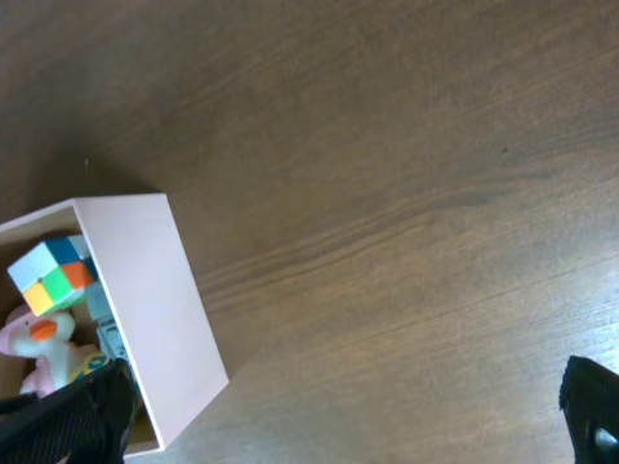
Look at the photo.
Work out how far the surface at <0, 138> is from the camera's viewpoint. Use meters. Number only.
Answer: 0.432
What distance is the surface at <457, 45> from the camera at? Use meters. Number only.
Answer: 0.310
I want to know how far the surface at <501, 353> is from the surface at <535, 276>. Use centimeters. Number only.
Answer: 6.9
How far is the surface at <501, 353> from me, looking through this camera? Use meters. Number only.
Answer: 0.328
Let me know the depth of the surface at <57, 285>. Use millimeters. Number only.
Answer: 369
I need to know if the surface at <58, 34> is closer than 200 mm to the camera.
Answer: no
